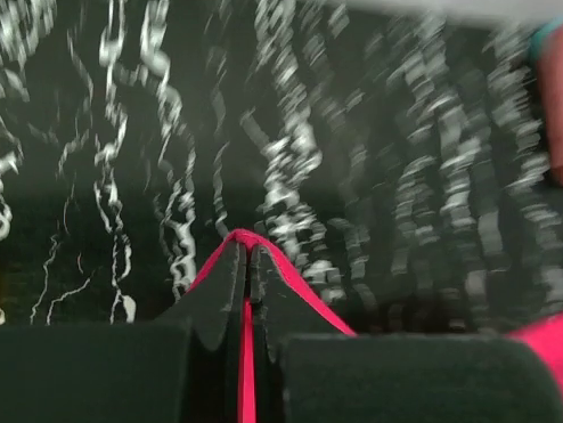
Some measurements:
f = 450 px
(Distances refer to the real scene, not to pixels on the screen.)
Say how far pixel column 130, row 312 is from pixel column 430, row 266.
12.3 inches
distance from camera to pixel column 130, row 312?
14.4 inches
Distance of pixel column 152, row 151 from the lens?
15.8 inches
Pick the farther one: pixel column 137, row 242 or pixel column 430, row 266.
pixel column 430, row 266
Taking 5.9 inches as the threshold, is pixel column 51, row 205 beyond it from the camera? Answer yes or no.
yes
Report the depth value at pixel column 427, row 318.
18.6 inches
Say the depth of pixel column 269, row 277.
4.4 inches
